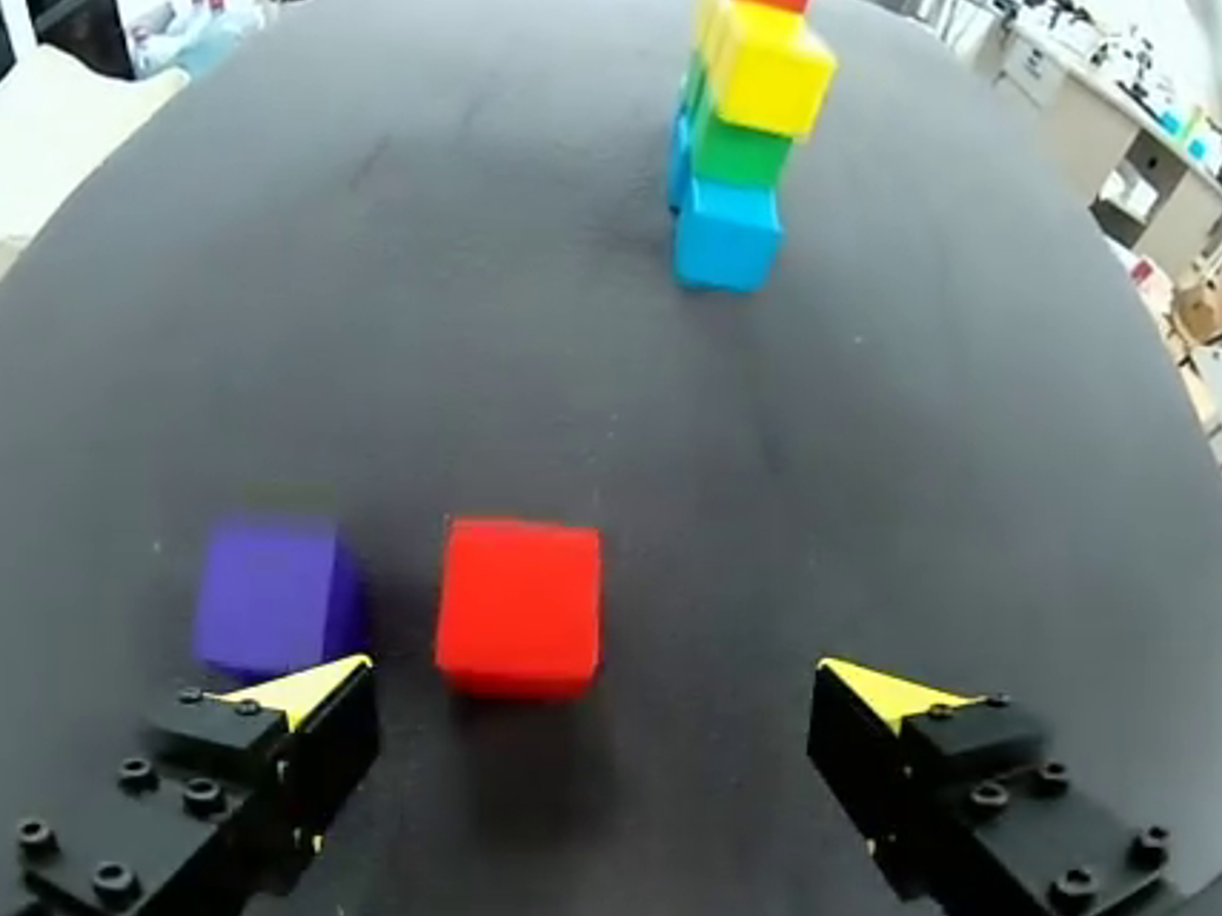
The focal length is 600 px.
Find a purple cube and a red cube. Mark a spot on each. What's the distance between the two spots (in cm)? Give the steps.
Purple cube: at (281, 579), depth ~ 10.9 cm
Red cube: at (522, 579), depth ~ 11.7 cm
Offset across the image ~ 4.9 cm
Depth offset = 11.7 - 10.9 = 0.8 cm
Distance = sqrt(offset across the image**2 + depth offset**2) = sqrt(4.9**2 + 0.8**2) = 5.0 cm
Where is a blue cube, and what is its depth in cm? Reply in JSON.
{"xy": [725, 247], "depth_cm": 19.6}
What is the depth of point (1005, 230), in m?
0.286
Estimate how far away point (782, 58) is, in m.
0.147
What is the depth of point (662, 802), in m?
0.121
